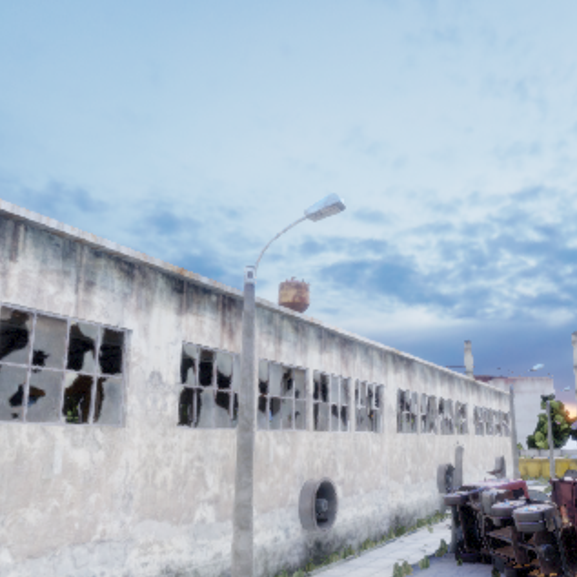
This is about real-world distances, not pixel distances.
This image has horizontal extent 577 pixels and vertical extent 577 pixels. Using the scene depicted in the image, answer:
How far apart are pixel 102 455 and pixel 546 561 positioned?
1401 centimetres

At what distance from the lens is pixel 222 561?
18.4 metres

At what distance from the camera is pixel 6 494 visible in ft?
42.6

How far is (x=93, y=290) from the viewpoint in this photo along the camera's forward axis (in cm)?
1573

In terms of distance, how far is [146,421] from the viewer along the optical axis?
1658 centimetres

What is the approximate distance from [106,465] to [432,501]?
26603mm

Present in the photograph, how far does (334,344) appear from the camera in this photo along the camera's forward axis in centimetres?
2687

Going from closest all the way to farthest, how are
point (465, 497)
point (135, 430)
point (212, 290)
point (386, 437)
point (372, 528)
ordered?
point (135, 430) < point (212, 290) < point (465, 497) < point (372, 528) < point (386, 437)

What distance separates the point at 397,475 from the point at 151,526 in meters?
18.7

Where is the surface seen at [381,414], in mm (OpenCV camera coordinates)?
(5184, 6961, 30994)

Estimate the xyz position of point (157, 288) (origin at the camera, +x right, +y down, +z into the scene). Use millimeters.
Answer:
(-3711, 92, 17675)

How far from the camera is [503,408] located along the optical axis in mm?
58175

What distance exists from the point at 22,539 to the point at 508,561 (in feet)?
53.2

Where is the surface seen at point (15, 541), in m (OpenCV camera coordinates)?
(-5.76, 5.50, 12.98)

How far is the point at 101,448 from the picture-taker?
15179 mm

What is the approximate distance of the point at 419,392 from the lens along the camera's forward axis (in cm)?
3625

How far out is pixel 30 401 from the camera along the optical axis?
23097mm

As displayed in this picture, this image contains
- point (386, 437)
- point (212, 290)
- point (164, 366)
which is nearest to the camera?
point (164, 366)

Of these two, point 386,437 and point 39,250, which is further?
point 386,437

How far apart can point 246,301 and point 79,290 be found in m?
4.56

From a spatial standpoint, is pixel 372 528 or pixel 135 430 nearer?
pixel 135 430

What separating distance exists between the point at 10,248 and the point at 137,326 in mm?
4009

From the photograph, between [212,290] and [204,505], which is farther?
[212,290]
